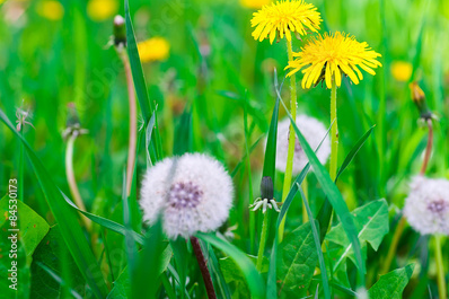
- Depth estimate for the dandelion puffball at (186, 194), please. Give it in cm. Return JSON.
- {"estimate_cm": 34}
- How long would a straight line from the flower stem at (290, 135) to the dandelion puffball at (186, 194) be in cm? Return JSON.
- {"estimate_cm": 6}
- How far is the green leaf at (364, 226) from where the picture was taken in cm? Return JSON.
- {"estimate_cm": 41}
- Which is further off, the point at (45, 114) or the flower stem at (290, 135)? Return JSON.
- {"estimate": "point at (45, 114)"}
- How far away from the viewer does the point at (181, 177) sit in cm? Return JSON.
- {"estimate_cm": 35}
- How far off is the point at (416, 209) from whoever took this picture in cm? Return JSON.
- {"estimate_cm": 41}
